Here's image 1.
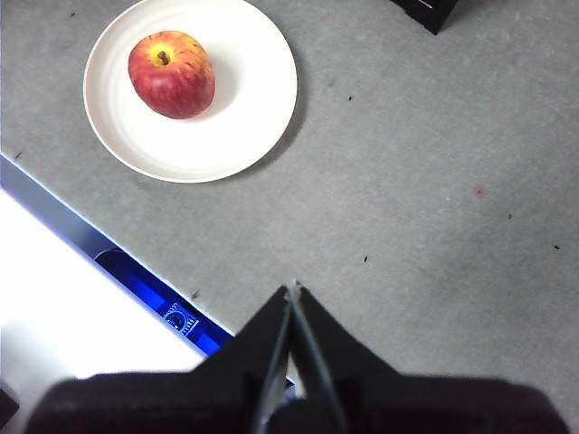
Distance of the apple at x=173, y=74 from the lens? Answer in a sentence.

Relative to the camera, the apple at x=173, y=74 sits at a depth of 0.342 m.

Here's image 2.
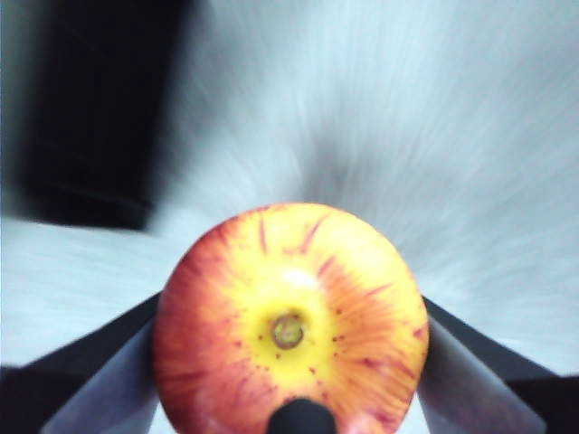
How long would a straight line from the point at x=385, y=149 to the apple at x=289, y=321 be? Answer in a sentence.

The point at x=385, y=149 and the apple at x=289, y=321 are 0.125 m apart.

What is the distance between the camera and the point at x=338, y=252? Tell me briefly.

The depth at the point at x=338, y=252 is 0.088 m.

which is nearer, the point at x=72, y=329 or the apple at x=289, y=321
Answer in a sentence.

Checking the point at x=72, y=329 against the apple at x=289, y=321, the one with less depth is the apple at x=289, y=321.

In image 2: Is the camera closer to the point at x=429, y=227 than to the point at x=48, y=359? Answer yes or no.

no

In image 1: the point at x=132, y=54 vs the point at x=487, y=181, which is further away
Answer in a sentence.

Out of the point at x=132, y=54 and the point at x=487, y=181, the one further from the camera is the point at x=487, y=181.

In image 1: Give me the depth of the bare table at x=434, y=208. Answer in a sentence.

Looking through the camera, the bare table at x=434, y=208 is about 0.398 m away.

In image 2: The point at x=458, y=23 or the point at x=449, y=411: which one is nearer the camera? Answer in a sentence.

Of the point at x=458, y=23 and the point at x=449, y=411, the lower depth value goes to the point at x=449, y=411.

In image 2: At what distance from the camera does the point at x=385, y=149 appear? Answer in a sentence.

Relative to the camera, the point at x=385, y=149 sits at a depth of 0.188 m.

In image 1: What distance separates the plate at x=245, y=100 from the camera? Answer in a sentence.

The camera is separated from the plate at x=245, y=100 by 0.408 m.

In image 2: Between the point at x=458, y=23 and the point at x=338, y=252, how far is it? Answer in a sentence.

From the point at x=338, y=252 to the point at x=458, y=23 it is 0.149 m.

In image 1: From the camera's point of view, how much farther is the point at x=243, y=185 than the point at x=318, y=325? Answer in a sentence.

The depth gap between the point at x=318, y=325 and the farther point at x=243, y=185 is 0.296 m.

